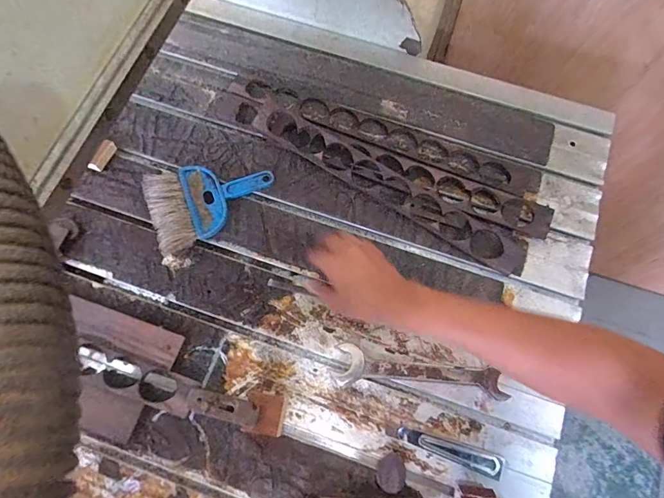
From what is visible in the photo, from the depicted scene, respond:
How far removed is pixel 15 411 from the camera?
0.215 ft

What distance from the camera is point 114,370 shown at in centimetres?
55.1

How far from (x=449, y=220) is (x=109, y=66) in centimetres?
45.6

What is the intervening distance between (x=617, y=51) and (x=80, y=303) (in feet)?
3.44

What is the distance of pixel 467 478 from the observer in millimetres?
484

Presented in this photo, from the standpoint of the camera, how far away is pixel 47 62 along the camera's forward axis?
0.835ft

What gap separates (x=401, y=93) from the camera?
0.67 metres

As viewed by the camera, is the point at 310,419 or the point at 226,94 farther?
the point at 226,94

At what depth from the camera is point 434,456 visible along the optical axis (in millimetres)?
493

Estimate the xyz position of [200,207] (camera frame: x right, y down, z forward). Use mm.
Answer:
(-199, -63, 610)

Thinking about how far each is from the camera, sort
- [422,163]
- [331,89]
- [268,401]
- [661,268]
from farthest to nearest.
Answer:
[661,268]
[331,89]
[422,163]
[268,401]

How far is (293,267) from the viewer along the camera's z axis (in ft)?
1.93

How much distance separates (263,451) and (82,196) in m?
0.47

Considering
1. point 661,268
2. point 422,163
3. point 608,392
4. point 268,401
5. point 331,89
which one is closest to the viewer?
point 608,392

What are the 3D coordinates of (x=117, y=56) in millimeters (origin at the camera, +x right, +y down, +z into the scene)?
(-157, -142, 299)

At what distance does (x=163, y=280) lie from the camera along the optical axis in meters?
0.59

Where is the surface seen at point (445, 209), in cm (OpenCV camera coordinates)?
(17.7, -6.1, 58.6)

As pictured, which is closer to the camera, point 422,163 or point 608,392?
point 608,392

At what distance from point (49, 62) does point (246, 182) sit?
372mm

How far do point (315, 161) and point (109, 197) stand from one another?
32.9cm

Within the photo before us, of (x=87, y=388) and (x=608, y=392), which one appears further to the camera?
(x=87, y=388)

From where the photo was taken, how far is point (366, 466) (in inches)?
19.53

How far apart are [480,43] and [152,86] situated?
0.68 m
